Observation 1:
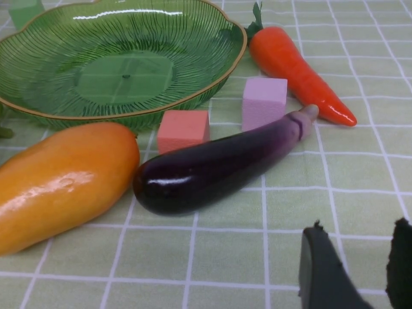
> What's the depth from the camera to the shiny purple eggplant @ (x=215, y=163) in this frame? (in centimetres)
approx. 26 cm
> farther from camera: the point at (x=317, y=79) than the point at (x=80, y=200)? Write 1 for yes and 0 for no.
1
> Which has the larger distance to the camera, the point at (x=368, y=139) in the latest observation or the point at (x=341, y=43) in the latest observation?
the point at (x=341, y=43) in the latest observation
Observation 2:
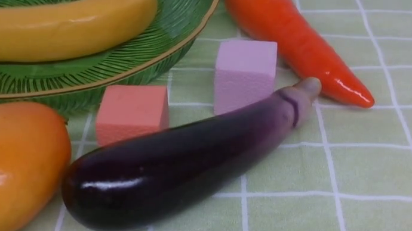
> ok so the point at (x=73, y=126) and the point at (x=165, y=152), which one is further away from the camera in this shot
the point at (x=73, y=126)
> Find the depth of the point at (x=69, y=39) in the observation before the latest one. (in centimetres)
approx. 44 cm
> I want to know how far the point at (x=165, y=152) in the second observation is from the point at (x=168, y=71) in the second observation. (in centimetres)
approx. 13 cm
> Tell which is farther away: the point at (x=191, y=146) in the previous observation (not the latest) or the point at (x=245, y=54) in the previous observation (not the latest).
the point at (x=245, y=54) in the previous observation (not the latest)
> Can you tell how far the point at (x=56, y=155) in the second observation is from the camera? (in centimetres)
approx. 25 cm
